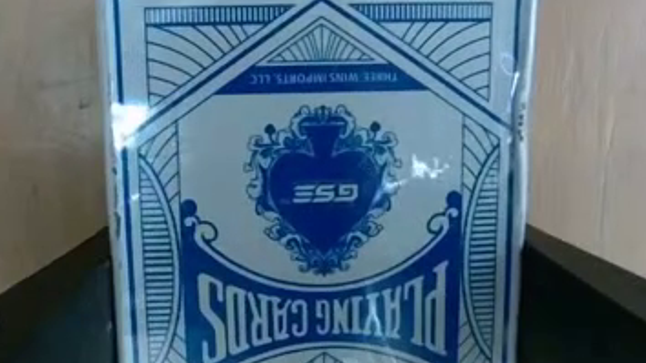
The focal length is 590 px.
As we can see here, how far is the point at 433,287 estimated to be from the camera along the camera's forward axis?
91mm

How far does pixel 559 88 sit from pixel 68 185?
89mm

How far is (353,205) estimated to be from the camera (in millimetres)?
87

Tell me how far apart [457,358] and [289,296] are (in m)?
0.028

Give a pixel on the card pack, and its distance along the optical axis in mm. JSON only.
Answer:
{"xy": [314, 214], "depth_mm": 86}

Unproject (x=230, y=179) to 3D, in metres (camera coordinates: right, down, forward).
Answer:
(-0.013, 0.000, 0.083)

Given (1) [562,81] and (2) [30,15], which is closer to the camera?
(2) [30,15]

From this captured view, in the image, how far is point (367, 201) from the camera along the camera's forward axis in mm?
87

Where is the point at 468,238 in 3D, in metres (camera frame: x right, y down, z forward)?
(0.021, 0.008, 0.091)

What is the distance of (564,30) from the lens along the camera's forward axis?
0.358 feet

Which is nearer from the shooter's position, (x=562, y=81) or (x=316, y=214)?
(x=316, y=214)

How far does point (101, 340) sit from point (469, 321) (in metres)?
0.055

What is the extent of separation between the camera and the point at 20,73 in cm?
9.2

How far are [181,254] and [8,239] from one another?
1.42 inches

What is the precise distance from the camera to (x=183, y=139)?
0.081 metres

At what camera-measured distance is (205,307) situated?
0.283 ft

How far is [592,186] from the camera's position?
116 millimetres
